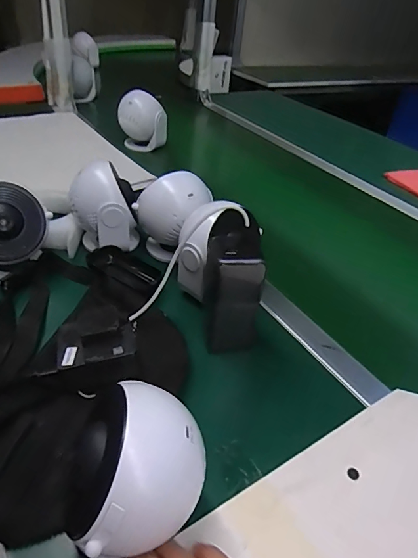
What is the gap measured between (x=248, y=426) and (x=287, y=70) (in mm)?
2154

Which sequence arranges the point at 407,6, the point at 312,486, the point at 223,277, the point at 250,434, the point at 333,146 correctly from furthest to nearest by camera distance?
the point at 407,6 → the point at 333,146 → the point at 250,434 → the point at 223,277 → the point at 312,486

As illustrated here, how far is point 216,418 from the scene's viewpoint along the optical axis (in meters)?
0.484

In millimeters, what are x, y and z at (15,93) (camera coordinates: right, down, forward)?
(-564, -539, 1197)

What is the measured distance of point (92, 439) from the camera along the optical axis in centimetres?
28.5

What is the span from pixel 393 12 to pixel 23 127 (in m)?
2.074

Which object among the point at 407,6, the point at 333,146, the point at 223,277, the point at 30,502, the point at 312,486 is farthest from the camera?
the point at 407,6

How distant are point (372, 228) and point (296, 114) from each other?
443 mm

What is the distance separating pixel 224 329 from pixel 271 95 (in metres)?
1.126

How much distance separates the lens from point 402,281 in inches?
45.53

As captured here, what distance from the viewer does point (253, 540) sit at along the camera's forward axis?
321mm

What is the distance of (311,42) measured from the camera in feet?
7.095

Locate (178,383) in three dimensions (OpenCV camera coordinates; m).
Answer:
(-0.032, 0.109, 0.429)

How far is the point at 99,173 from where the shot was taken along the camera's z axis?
23.31 inches

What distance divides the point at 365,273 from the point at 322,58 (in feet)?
5.177

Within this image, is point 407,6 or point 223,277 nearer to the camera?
point 223,277

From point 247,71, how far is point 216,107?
66.9cm

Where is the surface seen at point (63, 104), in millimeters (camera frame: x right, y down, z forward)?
(-394, -473, 1116)

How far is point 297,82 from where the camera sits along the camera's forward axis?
2254 millimetres

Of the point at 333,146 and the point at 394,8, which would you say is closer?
the point at 333,146

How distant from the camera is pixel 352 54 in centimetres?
225.1

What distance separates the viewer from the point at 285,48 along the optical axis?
2.106 meters

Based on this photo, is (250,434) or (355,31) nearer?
(250,434)
